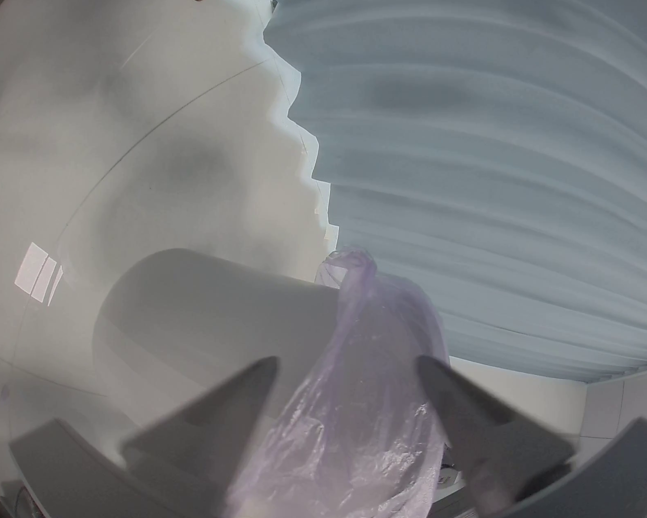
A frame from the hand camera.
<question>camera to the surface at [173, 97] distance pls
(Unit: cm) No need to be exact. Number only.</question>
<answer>26</answer>
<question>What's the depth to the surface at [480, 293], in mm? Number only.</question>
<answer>743</answer>
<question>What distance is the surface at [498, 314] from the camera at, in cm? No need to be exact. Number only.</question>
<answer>79</answer>
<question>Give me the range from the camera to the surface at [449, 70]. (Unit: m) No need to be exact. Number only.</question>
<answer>0.28</answer>
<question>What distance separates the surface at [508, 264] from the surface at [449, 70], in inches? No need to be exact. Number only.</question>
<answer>25</answer>
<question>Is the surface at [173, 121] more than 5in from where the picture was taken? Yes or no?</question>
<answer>yes</answer>
